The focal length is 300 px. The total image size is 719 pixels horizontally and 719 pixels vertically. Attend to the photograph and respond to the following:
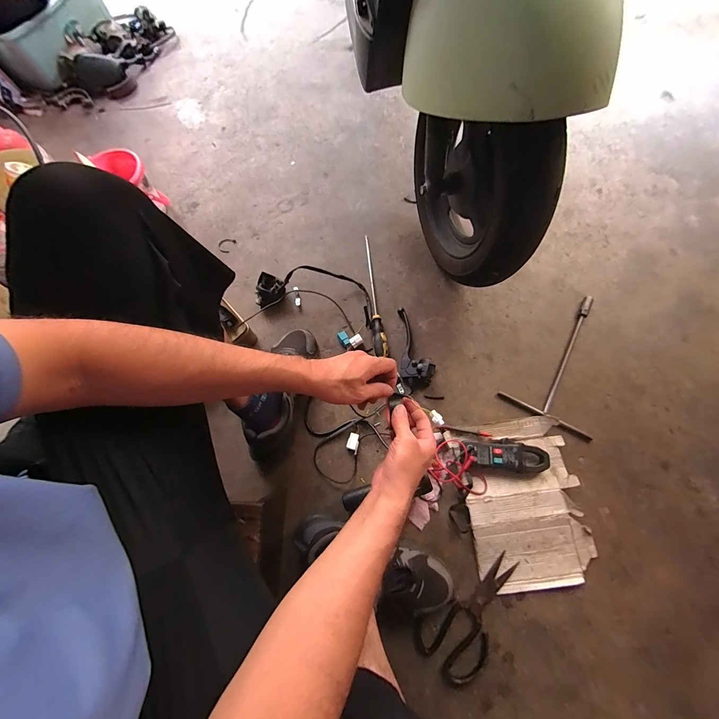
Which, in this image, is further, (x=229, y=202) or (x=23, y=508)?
(x=229, y=202)

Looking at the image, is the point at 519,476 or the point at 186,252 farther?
the point at 519,476

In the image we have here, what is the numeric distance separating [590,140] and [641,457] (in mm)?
885

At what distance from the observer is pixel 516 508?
0.58m

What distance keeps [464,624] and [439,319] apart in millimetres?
594

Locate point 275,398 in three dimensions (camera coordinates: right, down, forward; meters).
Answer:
(-0.154, 0.072, 0.560)

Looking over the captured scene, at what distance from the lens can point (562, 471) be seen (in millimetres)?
598

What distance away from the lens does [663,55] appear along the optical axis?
40.47 inches

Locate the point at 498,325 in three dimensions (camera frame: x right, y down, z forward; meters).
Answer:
(0.324, -0.080, 0.707)

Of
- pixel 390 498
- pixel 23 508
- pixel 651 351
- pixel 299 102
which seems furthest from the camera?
pixel 299 102

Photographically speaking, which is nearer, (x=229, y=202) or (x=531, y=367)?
(x=531, y=367)

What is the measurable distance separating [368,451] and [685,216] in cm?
102.7

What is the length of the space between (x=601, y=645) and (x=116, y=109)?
6.216 feet

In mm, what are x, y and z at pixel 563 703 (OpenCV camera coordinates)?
(349, 588, 518)

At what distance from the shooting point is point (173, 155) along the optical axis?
0.93 metres

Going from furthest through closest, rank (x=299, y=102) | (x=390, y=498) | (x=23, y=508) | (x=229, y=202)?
(x=299, y=102)
(x=229, y=202)
(x=390, y=498)
(x=23, y=508)

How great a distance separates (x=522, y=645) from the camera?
0.54m

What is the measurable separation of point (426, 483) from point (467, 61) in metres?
0.62

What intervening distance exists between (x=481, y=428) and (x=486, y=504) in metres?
0.14

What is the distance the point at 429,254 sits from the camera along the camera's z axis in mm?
777

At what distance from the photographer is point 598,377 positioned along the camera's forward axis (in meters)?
0.66

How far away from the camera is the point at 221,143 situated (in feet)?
3.12

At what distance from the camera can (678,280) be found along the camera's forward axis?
2.407 ft
